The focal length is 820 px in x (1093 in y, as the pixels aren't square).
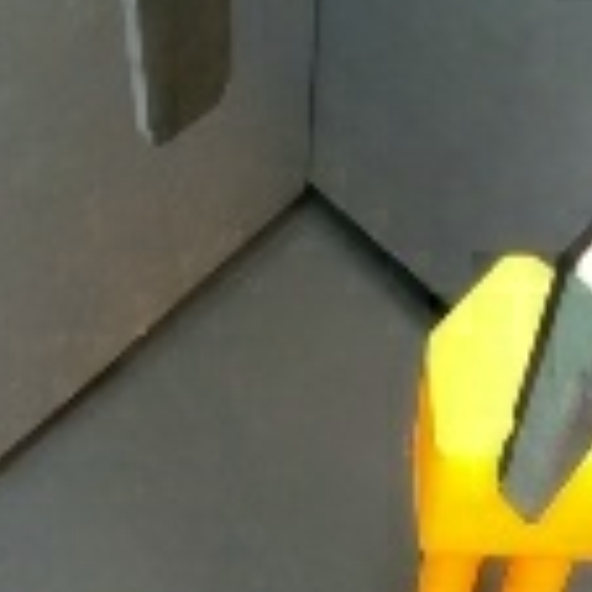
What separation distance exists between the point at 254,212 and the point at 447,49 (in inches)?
4.16

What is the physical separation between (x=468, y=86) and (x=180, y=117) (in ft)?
0.756

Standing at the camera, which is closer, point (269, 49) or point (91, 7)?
point (91, 7)

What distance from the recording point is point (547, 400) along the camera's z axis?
0.123 meters

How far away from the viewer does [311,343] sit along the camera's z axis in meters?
0.376

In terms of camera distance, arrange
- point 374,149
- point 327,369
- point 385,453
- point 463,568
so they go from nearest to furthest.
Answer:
point 463,568 < point 385,453 < point 327,369 < point 374,149

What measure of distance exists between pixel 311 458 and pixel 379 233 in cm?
9.9

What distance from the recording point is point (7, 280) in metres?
0.338

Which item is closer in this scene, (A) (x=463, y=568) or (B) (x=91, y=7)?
(A) (x=463, y=568)

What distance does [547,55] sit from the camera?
360mm

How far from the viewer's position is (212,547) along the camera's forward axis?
319 mm

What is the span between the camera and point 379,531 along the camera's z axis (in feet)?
1.062

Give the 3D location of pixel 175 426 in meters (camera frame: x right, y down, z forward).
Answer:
(-0.052, 0.043, 0.351)

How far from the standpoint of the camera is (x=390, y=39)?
40.2 centimetres

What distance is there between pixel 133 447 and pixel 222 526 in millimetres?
49

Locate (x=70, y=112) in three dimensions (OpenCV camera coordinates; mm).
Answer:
(-95, -57, 354)

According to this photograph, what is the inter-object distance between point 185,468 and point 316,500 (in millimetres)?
56

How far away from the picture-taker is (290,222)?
0.418 m

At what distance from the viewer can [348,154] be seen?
41.0 cm

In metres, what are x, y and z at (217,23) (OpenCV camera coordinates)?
(-0.016, -0.042, 0.175)

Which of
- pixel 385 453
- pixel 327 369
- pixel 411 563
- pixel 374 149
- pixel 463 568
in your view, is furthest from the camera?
pixel 374 149

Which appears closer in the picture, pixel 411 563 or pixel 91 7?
pixel 411 563
